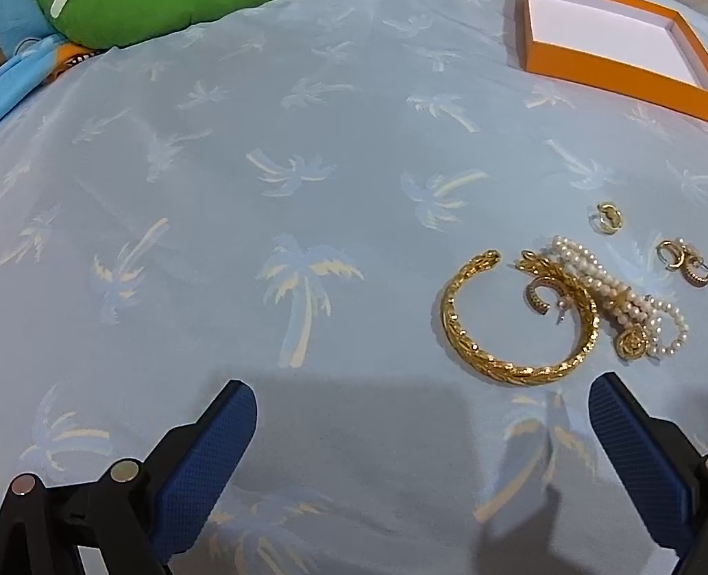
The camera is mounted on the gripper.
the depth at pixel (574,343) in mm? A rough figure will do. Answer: 142
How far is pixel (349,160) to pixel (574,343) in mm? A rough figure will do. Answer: 144
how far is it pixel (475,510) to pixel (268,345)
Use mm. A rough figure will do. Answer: 89
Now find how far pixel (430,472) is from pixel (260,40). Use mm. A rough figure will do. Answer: 381
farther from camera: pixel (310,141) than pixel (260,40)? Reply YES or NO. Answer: NO
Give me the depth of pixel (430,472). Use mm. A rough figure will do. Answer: 119
